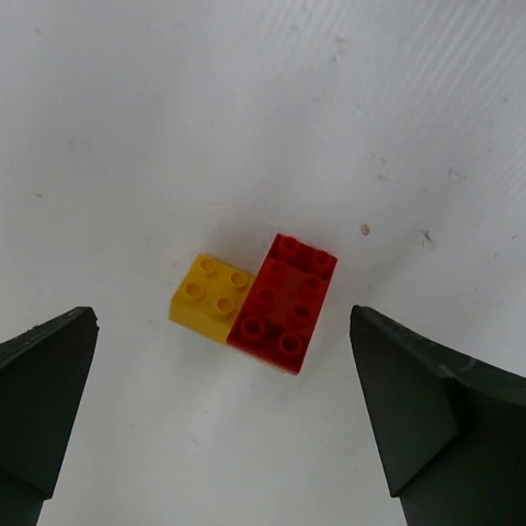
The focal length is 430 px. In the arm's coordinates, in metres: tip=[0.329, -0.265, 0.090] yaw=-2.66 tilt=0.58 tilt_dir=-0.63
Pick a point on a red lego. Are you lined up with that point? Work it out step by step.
Red lego: pixel (275, 322)
Going straight down, the gripper lands at: (255, 265)
Offset right in the image ~ 0.013 m
Offset up in the image ~ -0.016 m
Image right, in the arm's axes = (cos(yaw), sin(yaw)) = (cos(-2.66), sin(-2.66)) = (-0.886, -0.463)
Image up, in the arm's axes = (-sin(yaw), cos(yaw)) = (0.463, -0.886)
Move = offset right * image right + offset up * image up = 0.013 * (-0.886, -0.463) + (-0.016) * (0.463, -0.886) = (-0.019, 0.008) m
New position = tip + move = (0.329, -0.265) + (-0.019, 0.008) = (0.310, -0.257) m
Length of the move = sqrt((-0.019)**2 + 0.008**2) = 0.021 m
Lined up (within 0.02 m)? 0.021 >= 0.02, so no
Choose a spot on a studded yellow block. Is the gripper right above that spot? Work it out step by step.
Studded yellow block: pixel (207, 300)
Going straight down, the gripper lands at: (255, 265)
Offset right in the image ~ -0.021 m
Offset up in the image ~ -0.017 m
Image right, in the arm's axes = (cos(yaw), sin(yaw)) = (cos(-2.66), sin(-2.66)) = (-0.886, -0.463)
Image up, in the arm's axes = (-sin(yaw), cos(yaw)) = (0.463, -0.886)
Move = offset right * image right + offset up * image up = -0.021 * (-0.886, -0.463) + (-0.017) * (0.463, -0.886) = (0.011, 0.025) m
New position = tip + move = (0.329, -0.265) + (0.011, 0.025) = (0.340, -0.240) m
Length of the move = sqrt(0.011**2 + 0.025**2) = 0.027 m
Lined up (within 0.02 m)? 0.027 >= 0.02, so no
